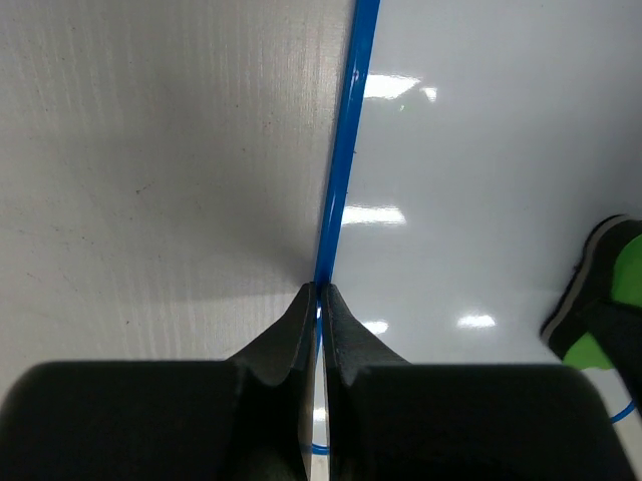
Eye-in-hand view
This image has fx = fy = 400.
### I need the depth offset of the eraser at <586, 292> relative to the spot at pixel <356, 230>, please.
The extra depth of the eraser at <586, 292> over the spot at pixel <356, 230> is 0.022 m.

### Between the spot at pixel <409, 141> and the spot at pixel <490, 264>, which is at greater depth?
Between the spot at pixel <490, 264> and the spot at pixel <409, 141>, the one that lies farther from the camera is the spot at pixel <490, 264>.

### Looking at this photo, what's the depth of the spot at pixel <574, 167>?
Along the camera's viewing axis, the spot at pixel <574, 167> is 0.147 m out.

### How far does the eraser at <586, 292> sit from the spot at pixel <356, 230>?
In the real scene, the spot at pixel <356, 230> and the eraser at <586, 292> are separated by 0.106 m, point to point.

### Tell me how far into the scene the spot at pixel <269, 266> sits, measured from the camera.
In this image, the depth of the spot at pixel <269, 266> is roughly 0.146 m.

